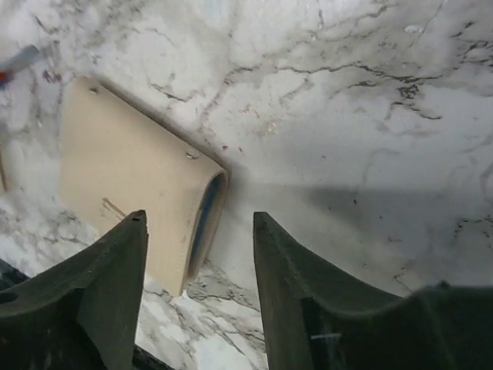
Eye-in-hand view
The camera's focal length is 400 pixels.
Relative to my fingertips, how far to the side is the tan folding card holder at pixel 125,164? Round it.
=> left by 4 cm
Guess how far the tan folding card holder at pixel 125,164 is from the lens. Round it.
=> 20 cm
